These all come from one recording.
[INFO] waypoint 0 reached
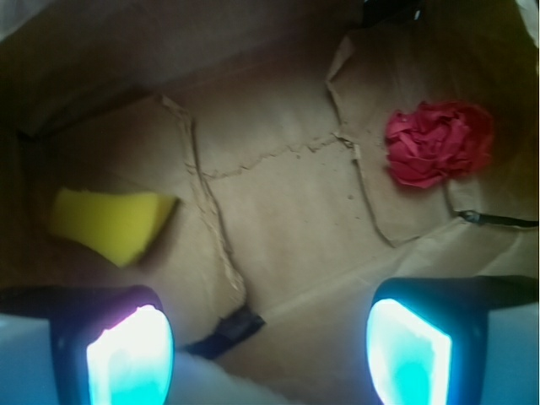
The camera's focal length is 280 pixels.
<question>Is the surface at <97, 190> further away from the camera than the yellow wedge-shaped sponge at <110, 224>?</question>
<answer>yes</answer>
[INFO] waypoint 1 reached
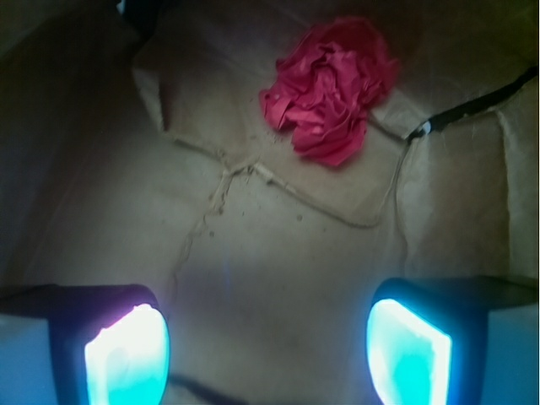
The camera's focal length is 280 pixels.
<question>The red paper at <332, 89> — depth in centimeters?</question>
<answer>12</answer>
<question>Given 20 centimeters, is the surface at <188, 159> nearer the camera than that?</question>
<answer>yes</answer>
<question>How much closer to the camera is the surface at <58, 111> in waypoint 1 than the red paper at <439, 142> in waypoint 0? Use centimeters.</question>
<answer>4</answer>
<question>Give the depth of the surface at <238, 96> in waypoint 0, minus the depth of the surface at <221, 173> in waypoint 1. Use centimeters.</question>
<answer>5</answer>
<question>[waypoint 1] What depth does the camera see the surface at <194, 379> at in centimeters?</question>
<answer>13</answer>
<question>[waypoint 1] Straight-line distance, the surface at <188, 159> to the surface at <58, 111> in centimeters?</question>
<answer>7</answer>
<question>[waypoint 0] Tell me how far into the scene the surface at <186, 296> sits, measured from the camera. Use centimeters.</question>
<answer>19</answer>
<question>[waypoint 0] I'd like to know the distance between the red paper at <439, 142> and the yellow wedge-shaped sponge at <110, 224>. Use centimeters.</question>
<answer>21</answer>
